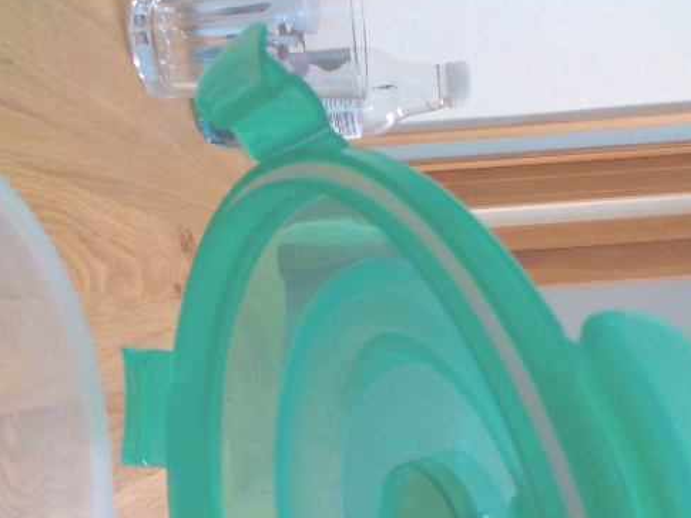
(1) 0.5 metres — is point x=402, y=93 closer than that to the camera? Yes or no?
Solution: no
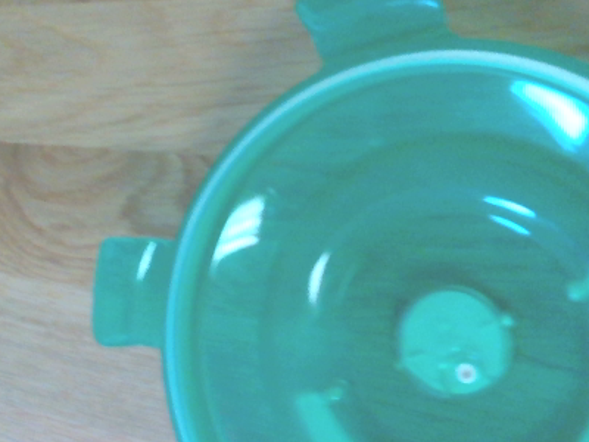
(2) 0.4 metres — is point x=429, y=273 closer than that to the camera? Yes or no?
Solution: yes
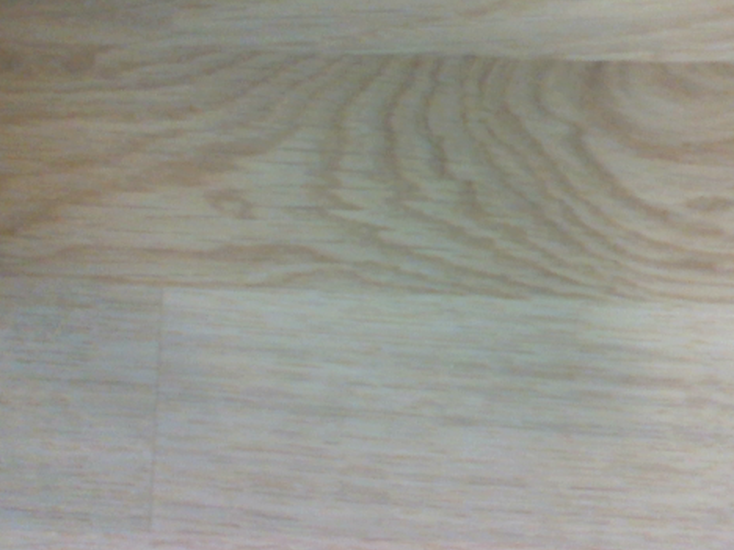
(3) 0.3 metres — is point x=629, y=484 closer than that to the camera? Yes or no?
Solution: yes
